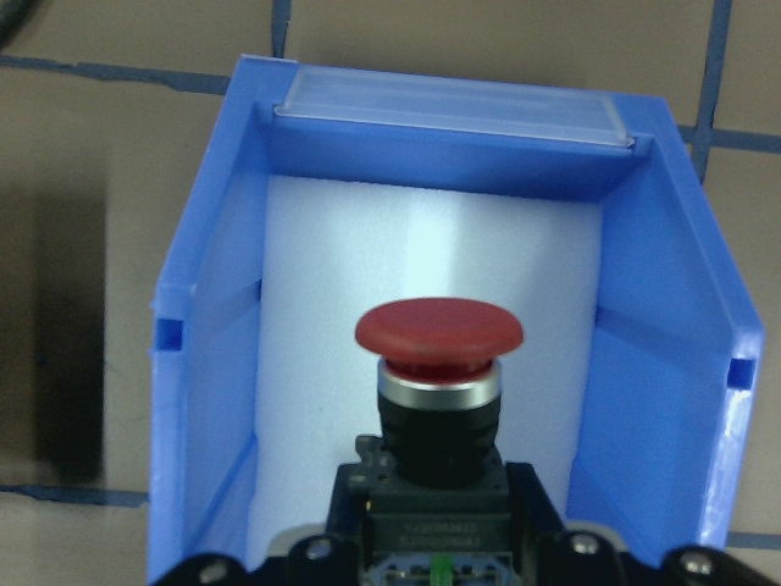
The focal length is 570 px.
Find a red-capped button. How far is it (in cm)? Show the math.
Pixel: (430, 338)
Endpoints: (356, 340), (521, 340)
Size in pixels = 521 - 356 = 165 px
Actual size: about 4.2 cm
Distance = focal length * actual size / size in pixels = 570 * 4.2 / 165 = 14.5 cm
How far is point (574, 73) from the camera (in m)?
0.310
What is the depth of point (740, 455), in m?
0.196
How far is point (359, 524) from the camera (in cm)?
12.6
